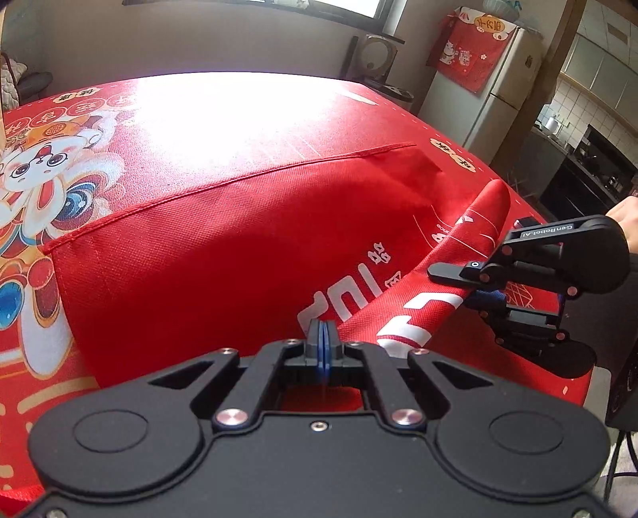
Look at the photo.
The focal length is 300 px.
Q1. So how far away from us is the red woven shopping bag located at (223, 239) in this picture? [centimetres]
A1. That's 16.0 cm.

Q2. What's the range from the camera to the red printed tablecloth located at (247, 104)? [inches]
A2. The camera is 15.8 in from the red printed tablecloth located at (247, 104).

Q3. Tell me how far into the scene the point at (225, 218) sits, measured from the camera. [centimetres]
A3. Somewhere near 16.6 cm.

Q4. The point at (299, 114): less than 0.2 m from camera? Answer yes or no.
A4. No.

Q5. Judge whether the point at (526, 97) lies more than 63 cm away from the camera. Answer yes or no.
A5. Yes.

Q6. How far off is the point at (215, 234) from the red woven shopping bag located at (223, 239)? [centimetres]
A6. About 0.5 cm, straight-line.

